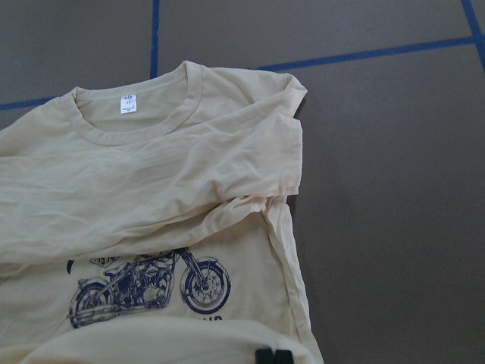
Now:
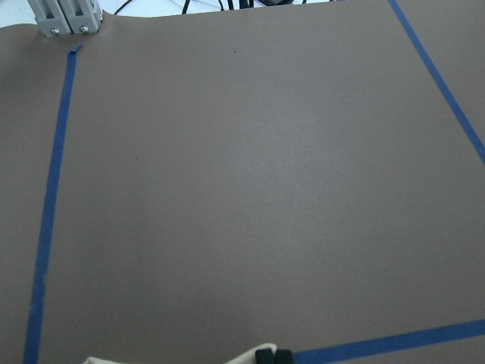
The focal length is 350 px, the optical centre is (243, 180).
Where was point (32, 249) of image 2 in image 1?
[149, 22]
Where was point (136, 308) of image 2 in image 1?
[206, 46]
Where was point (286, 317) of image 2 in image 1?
[289, 48]
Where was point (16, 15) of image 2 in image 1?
out of view
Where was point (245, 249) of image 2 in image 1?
[269, 17]
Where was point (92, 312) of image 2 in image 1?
[183, 49]
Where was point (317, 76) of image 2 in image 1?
out of view
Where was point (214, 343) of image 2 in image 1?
[247, 60]
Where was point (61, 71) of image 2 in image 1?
out of view
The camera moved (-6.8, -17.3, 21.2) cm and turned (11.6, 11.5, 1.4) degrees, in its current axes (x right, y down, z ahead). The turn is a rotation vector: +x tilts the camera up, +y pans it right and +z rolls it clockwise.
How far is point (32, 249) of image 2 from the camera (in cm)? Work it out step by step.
Match in image 1: (149, 22)
Lens distortion: small
With the camera's turn undone = (149, 22) rotated by (-11.6, -11.5, -1.4) degrees = (75, 96)
Disparity in y = 96 - 249 = -153 px
Pixels from centre = 96 - 180 = -84 px
Depth = (focal length × move down - pixels from centre × move ahead) / disparity = (350 × (-17.3) - (-84) × 21.2) / (-153) = (-6055 - (-1780.8)) / (-153) = -4274.2 / (-153) = 27.9 cm
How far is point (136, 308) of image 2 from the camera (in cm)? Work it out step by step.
Match in image 1: (206, 46)
Lens distortion: small
With the camera's turn undone = (206, 46) rotated by (-11.6, -11.5, -1.4) degrees = (134, 120)
Disparity in y = 120 - 308 = -188 px
Pixels from centre = 120 - 180 = -60 px
Depth = (focal length × move down - pixels from centre × move ahead) / disparity = (350 × (-17.3) - (-60) × 21.2) / (-188) = (-6055 - (-1272)) / (-188) = -4783 / (-188) = 25.4 cm
